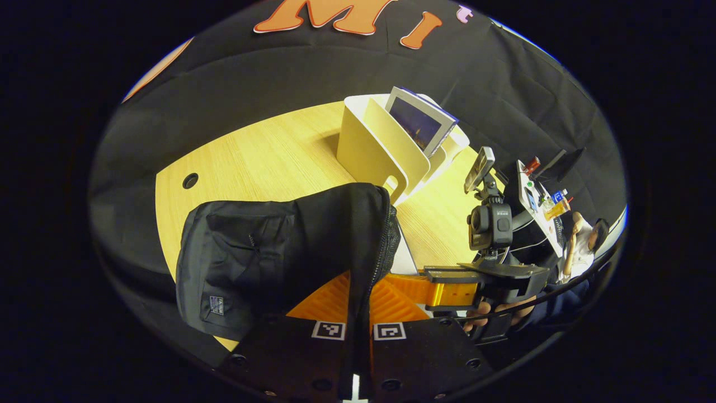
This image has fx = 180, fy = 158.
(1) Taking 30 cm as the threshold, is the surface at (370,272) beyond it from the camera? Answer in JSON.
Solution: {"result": false}
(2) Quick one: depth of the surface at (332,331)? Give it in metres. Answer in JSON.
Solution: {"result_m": 0.063}
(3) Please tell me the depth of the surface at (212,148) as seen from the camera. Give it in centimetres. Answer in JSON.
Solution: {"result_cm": 38.5}
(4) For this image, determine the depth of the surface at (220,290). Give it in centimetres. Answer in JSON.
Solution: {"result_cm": 19.0}
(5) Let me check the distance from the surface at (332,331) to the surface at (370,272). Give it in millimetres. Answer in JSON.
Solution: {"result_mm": 61}
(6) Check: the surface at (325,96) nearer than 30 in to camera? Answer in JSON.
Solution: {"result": true}
